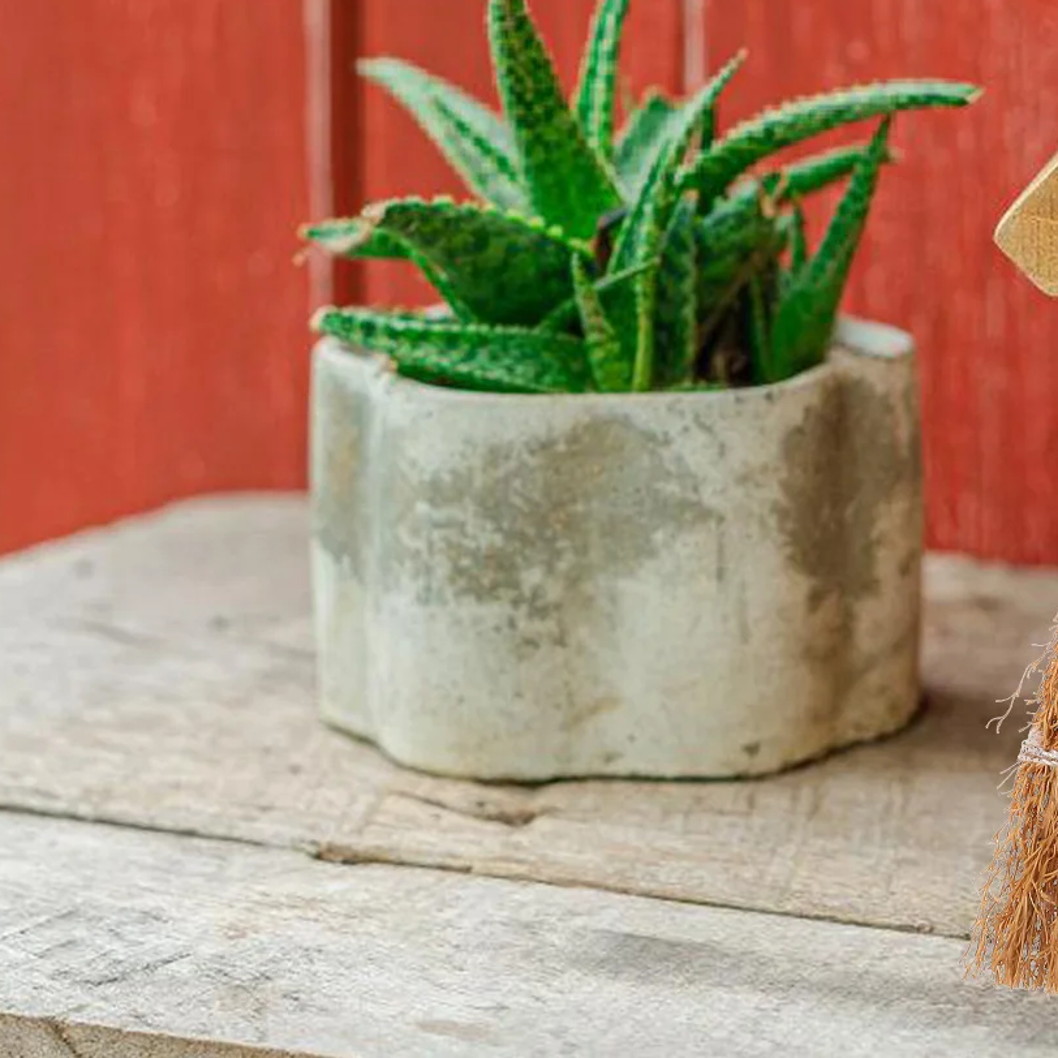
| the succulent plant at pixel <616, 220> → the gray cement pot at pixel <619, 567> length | 0.049 metres |
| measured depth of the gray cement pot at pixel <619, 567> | 0.545 metres |
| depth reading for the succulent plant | 0.566 metres |
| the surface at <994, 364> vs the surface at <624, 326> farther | The surface at <994, 364> |
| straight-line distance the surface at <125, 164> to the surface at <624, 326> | 0.173 metres |
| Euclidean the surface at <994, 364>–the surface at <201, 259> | 0.140 metres |
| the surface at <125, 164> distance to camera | 0.702 metres |
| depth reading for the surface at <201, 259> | 0.699 metres |
